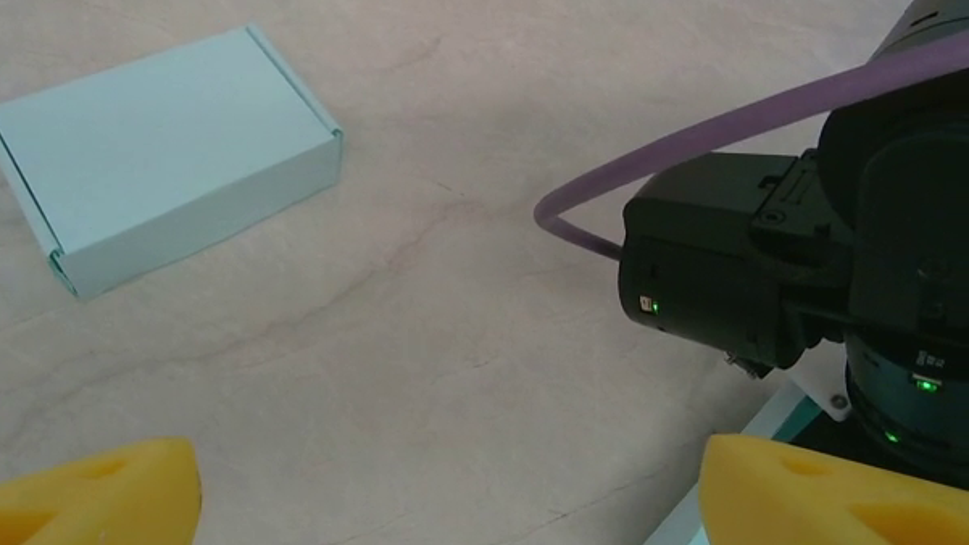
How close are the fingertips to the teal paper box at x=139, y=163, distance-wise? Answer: 0.273 meters
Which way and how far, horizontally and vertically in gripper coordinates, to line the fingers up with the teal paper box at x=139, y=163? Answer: 0.150 meters to the left, 0.034 meters down
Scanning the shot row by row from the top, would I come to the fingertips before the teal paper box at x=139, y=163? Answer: no
